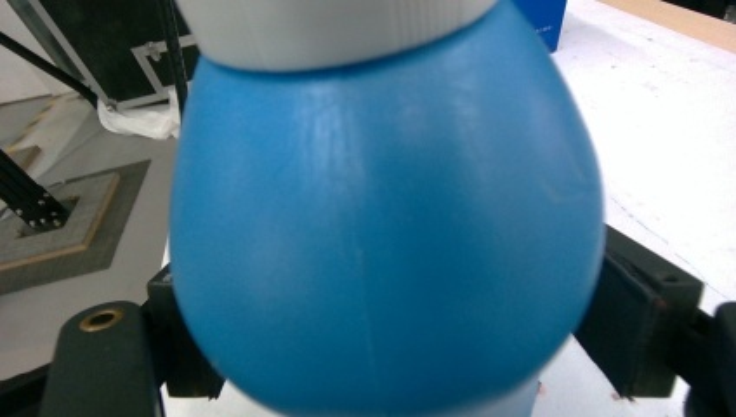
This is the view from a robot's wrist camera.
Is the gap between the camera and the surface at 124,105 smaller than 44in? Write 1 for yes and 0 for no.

0

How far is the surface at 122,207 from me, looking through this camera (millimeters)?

Somewhere near 1443mm.

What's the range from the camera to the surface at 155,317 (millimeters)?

It's about 72mm away.

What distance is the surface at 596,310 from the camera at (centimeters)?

I'd estimate 7.7cm.

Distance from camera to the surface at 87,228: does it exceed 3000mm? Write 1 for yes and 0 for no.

0

